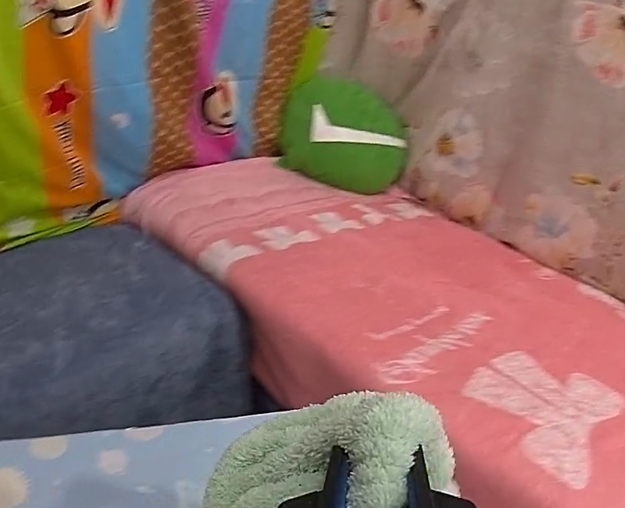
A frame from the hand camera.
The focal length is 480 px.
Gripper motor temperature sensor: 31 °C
Question: Find the depth of point (306, 263). In millimetres, please. Format: JSON
Answer: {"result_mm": 860}

Question: I'm trying to figure out if the blue-grey cushion at (25, 327) or point (206, 481) is closer to the camera. Which? Format: JSON
Answer: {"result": "point (206, 481)"}

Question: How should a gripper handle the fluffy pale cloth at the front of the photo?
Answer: Pinch a fold of it firmly and lift it slowly so it doesn't snag or slip.

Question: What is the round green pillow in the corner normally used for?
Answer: It is normally used for resting against or for decorating a seat.

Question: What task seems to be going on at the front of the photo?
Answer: Picking up or placing a cloth

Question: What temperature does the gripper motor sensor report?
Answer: 31 °C

Question: How far is point (24, 404) from me, looking through this camera in millimetres? Format: JSON
Answer: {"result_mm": 542}

Question: Length of the straight line joining the blue-grey cushion at (25, 327) and point (206, 481) in millimetres? Format: JSON
Answer: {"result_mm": 415}

